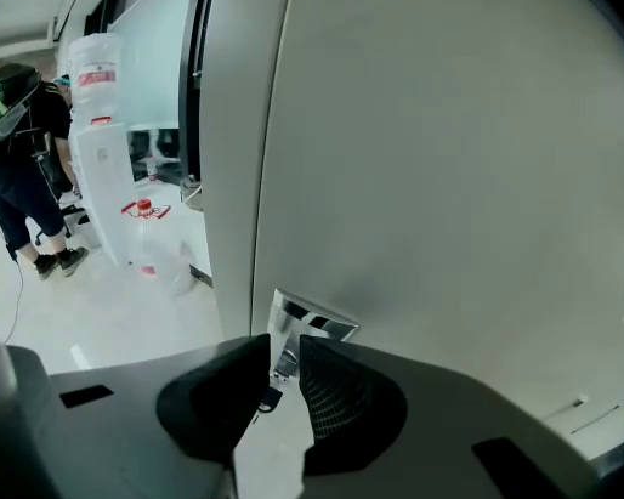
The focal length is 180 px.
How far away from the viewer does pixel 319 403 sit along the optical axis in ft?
0.269

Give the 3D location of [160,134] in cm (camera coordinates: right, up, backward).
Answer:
(-109.7, 87.4, -95.3)

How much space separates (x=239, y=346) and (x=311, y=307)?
44 millimetres

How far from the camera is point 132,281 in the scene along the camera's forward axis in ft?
2.575

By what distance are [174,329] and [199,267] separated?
364 mm

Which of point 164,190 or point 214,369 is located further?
point 164,190

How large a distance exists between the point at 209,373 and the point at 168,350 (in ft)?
2.999

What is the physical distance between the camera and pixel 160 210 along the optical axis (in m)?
0.645

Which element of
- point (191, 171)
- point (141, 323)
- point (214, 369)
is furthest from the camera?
point (191, 171)

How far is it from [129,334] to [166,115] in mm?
1396

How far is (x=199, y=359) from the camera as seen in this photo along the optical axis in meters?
0.060

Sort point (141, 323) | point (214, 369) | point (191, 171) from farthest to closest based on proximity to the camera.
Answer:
point (191, 171)
point (141, 323)
point (214, 369)

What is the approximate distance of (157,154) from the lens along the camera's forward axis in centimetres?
104.2

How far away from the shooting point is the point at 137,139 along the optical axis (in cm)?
102.2

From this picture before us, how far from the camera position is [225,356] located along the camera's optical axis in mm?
68

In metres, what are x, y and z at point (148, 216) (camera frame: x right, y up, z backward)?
(-0.693, 0.143, -0.599)

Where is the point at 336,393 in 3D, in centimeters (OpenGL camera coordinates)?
(1.3, -6.7, -7.3)

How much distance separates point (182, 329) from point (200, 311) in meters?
0.132

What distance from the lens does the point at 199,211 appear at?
34.75 inches

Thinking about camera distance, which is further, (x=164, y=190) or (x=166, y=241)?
(x=164, y=190)

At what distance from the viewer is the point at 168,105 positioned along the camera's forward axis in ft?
2.668

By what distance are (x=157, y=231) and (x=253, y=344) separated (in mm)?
857
